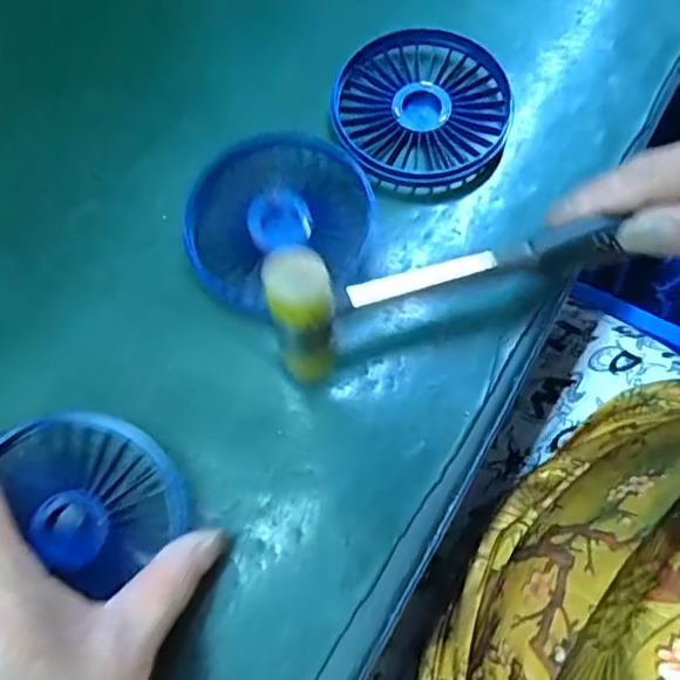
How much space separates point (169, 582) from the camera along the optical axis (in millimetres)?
234

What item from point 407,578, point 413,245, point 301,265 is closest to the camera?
point 301,265

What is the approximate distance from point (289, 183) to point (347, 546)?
0.17 metres

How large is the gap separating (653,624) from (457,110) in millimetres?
237

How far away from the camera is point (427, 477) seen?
0.910ft

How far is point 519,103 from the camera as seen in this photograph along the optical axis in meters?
0.33

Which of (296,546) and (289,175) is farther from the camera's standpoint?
(289,175)

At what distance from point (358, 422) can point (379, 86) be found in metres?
0.17

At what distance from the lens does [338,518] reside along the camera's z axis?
0.27 m

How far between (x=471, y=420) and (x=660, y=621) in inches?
4.07

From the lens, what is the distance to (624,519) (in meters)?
0.30

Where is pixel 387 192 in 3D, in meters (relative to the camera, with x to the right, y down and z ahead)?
(0.023, -0.072, 0.323)

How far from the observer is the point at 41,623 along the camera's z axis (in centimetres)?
19.9

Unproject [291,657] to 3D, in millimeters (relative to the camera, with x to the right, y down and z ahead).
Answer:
(-19, 123, 256)

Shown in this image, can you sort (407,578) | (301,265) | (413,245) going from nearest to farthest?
(301,265), (407,578), (413,245)

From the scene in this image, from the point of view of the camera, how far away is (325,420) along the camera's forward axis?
0.28 m

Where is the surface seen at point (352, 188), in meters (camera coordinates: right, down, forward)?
(0.006, -0.073, 0.317)

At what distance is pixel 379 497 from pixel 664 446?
15.3 cm

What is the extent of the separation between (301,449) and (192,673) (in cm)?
9.6

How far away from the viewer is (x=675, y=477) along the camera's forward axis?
0.30m

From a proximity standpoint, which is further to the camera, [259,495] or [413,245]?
[413,245]

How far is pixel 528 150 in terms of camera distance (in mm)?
326

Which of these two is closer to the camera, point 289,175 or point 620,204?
point 620,204
